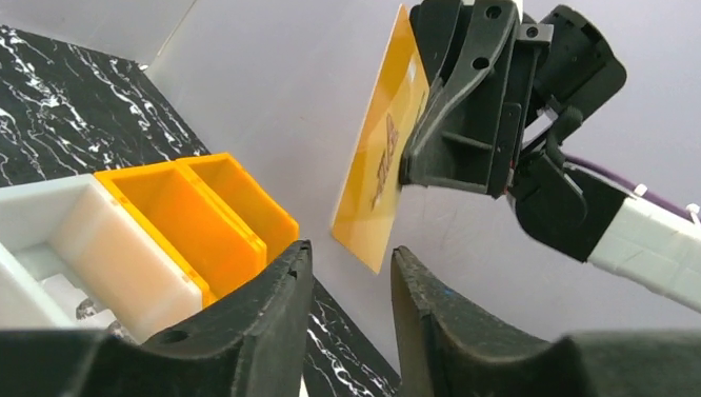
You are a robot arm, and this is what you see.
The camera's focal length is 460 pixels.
| depth at pixel (579, 75) | 0.29 meters |
| distance between pixel (579, 75) and pixel (102, 106) | 0.60 meters |
| far object pixel (219, 230) vs pixel (102, 106) | Pixel (102, 106) |
